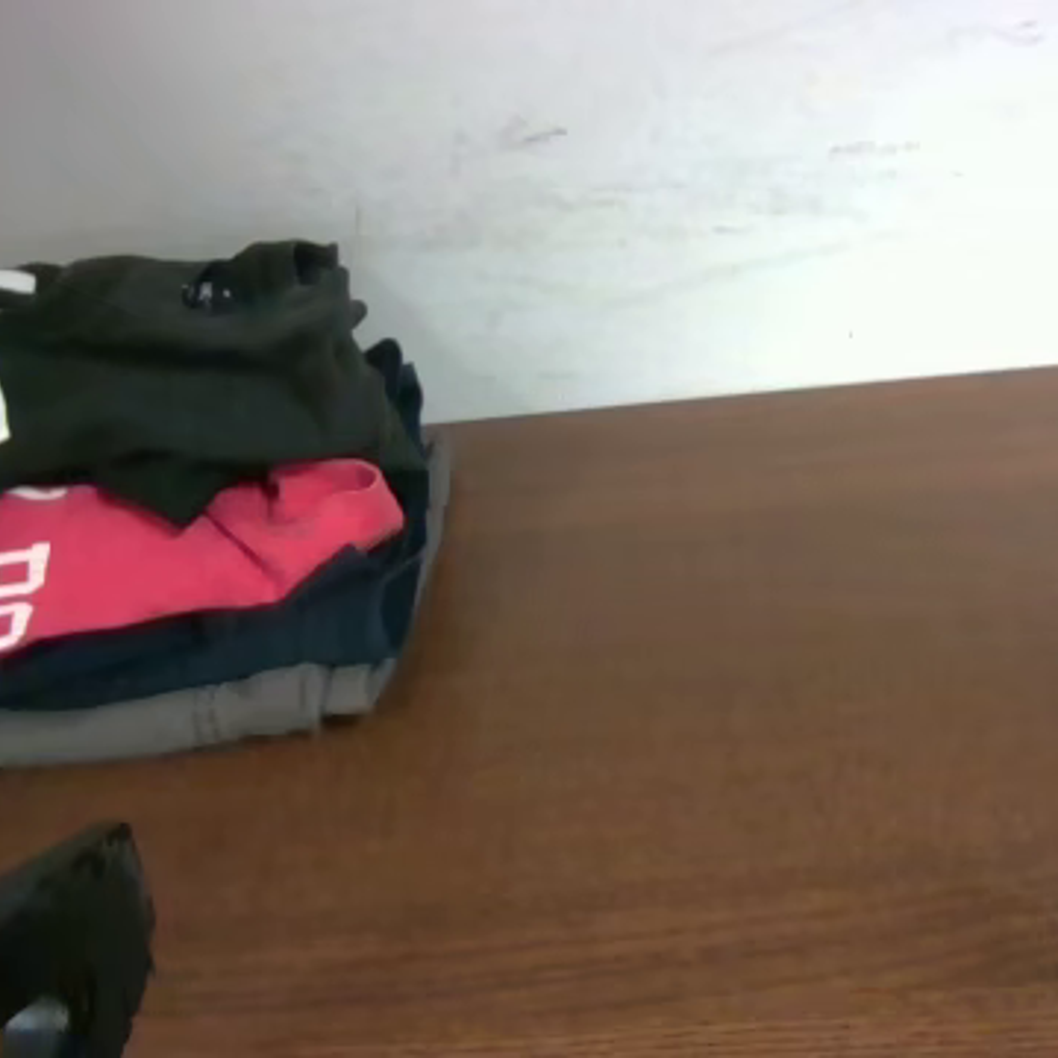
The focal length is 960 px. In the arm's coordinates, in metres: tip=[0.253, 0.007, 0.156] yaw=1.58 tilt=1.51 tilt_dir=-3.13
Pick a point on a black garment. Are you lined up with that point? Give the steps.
Black garment: pixel (139, 377)
Spot straight below the gripper: below the image
Offset right in the image: about -0.195 m
Offset up in the image: about 0.292 m
Image right, in the arm's axes = (cos(yaw), sin(yaw)) = (cos(1.58), sin(1.58)) = (-0.009, 1.000)
Image up, in the arm's axes = (-sin(yaw), cos(yaw)) = (-1.000, -0.009)
Move = offset right * image right + offset up * image up = -0.195 * (-0.009, 1.000) + 0.292 * (-1.000, -0.009) = (-0.290, -0.198) m
New position = tip + move = (0.253, 0.007) + (-0.290, -0.198) = (-0.037, -0.191) m
Distance to move = sqrt((-0.290)^2 + (-0.198)^2) = 0.351 m
Lined up (within 0.02 m)? 0.351 >= 0.02, so no
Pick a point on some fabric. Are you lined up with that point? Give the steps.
Fabric: pixel (74, 562)
Spot straight below the gripper: below the image
Offset right in the image: about -0.214 m
Offset up in the image: about 0.238 m
Image right, in the arm's axes = (cos(yaw), sin(yaw)) = (cos(1.58), sin(1.58)) = (-0.009, 1.000)
Image up, in the arm's axes = (-sin(yaw), cos(yaw)) = (-1.000, -0.009)
Move = offset right * image right + offset up * image up = -0.214 * (-0.009, 1.000) + 0.238 * (-1.000, -0.009) = (-0.236, -0.216) m
New position = tip + move = (0.253, 0.007) + (-0.236, -0.216) = (0.017, -0.209) m
Distance to move = sqrt((-0.236)^2 + (-0.216)^2) = 0.320 m
Lined up (within 0.02 m)? 0.320 >= 0.02, so no
